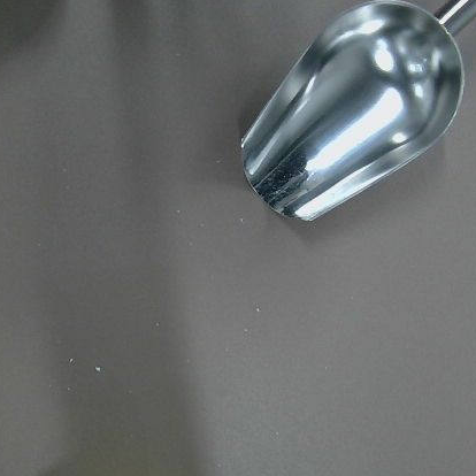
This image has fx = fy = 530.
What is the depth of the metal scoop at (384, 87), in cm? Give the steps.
Actual size ≈ 9.7 cm
Edges: (321, 33), (440, 135)
Size in the image = √((440 - 321)² + (135 - 33)²) = 157 px
Depth = focal length × actual size / size in the image = 530 × 9.7 / 157 = 32.7 cm
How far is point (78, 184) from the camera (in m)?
0.367
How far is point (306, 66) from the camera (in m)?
0.333
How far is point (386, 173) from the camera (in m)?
0.336
